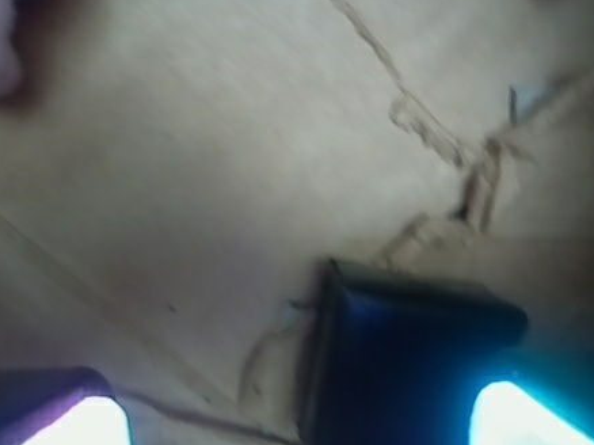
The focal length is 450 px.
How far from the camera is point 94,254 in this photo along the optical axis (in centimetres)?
10.7

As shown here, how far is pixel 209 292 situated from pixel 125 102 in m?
0.050

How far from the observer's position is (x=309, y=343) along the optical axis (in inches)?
4.59

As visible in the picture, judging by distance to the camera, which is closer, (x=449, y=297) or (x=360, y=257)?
(x=449, y=297)

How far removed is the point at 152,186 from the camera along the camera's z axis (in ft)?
0.348

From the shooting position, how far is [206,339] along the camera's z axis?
0.115 meters

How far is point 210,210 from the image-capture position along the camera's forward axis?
10.9 centimetres

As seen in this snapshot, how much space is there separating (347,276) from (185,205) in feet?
0.140

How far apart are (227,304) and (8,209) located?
5.8cm

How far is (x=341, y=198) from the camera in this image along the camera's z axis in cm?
11.1

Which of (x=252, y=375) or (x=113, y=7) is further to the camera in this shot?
(x=252, y=375)

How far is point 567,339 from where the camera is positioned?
121 mm

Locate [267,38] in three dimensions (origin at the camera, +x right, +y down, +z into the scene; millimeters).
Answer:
(-7, -42, 102)

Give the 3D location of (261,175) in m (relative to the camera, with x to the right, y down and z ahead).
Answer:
(-0.009, -0.011, 0.108)

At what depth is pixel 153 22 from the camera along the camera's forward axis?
0.098 m

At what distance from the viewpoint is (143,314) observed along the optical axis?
11.2 cm

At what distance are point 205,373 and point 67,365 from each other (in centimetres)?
3.6

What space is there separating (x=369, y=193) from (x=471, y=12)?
4.8 centimetres

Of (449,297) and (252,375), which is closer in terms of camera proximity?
(449,297)

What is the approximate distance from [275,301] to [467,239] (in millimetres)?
51

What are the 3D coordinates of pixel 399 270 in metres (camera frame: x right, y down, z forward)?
(0.026, 0.012, 0.112)
